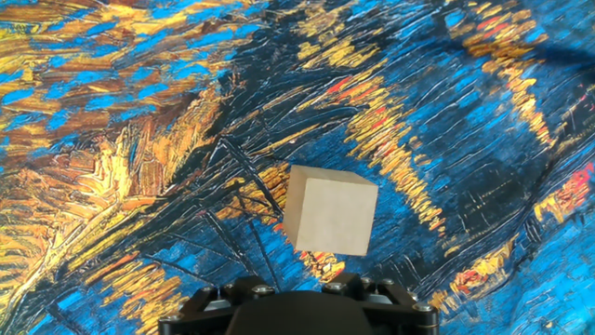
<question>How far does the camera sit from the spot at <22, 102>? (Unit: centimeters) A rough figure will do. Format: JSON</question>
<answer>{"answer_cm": 32}</answer>
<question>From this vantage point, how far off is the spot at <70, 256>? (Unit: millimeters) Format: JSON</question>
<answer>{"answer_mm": 346}</answer>
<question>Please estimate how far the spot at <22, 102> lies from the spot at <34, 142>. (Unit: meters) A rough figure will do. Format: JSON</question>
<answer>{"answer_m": 0.03}</answer>
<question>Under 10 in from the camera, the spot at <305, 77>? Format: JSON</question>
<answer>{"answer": false}</answer>
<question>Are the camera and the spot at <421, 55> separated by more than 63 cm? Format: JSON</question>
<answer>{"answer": false}</answer>
